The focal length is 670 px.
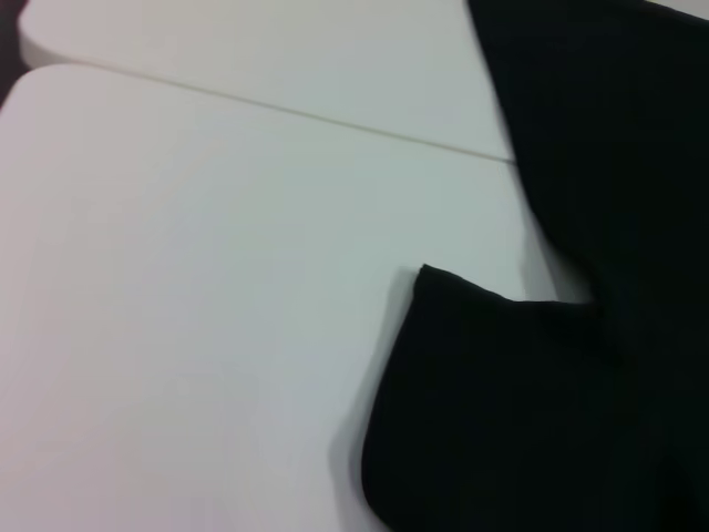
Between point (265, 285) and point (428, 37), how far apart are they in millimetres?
264

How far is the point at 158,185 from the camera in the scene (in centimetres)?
29.3

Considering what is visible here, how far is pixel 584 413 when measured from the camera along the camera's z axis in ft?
0.90

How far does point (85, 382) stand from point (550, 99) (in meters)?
0.34

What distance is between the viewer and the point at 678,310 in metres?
0.33

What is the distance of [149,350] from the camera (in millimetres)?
238

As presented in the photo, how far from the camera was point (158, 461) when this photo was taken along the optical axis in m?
0.21

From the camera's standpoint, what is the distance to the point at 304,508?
0.22 metres

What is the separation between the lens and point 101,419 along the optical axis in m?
0.22

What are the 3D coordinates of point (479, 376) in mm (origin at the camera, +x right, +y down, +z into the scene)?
(53, 43, 272)

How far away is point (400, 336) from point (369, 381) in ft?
0.09

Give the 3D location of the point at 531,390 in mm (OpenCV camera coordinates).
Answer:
(75, 49, 275)

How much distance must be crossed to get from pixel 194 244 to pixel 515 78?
0.27 m

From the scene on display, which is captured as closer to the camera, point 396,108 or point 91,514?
point 91,514

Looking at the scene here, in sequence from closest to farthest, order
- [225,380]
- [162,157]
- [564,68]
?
[225,380] < [162,157] < [564,68]

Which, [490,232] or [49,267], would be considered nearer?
[49,267]

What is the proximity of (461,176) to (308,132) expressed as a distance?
0.09 m

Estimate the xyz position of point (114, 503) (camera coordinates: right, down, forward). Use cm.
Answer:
(-6.9, 6.9, 20.2)

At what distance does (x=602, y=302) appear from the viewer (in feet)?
1.06

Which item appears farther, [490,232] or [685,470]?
[490,232]

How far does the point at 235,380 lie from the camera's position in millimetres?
238

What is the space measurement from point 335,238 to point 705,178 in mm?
264

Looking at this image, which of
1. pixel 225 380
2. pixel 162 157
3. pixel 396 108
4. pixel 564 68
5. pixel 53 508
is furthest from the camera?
pixel 564 68
